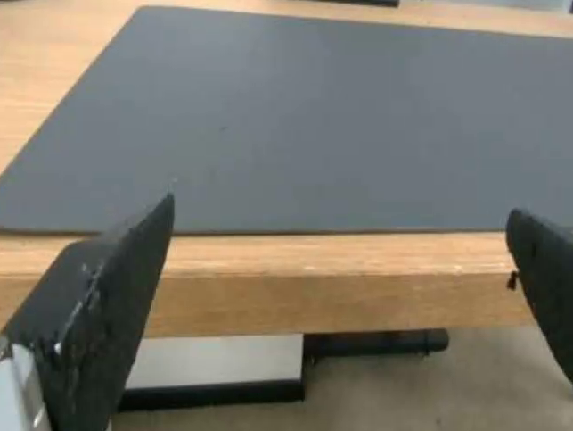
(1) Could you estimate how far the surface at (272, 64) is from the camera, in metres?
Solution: around 0.371 m
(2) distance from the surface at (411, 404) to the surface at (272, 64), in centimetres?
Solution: around 96.8 cm
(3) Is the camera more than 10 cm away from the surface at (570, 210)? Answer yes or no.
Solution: yes
